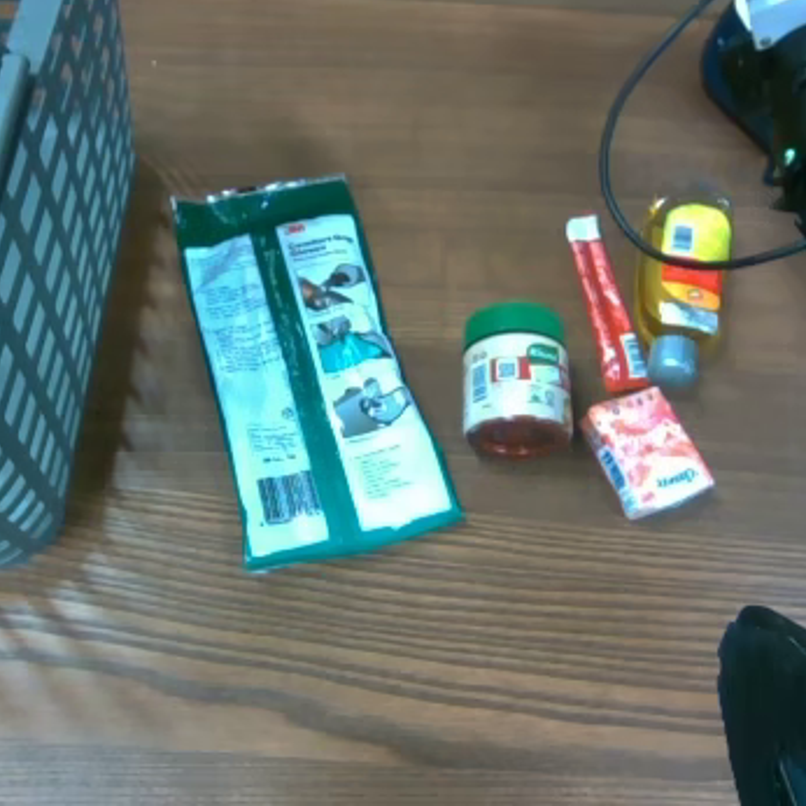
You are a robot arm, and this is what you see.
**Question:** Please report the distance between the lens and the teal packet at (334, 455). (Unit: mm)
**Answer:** 487

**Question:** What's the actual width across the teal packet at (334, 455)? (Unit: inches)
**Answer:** 4.8

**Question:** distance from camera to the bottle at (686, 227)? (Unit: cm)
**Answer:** 54.3

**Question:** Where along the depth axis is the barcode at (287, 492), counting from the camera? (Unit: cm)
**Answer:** 47.4

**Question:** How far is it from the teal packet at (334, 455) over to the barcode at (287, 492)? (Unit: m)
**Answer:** 0.039

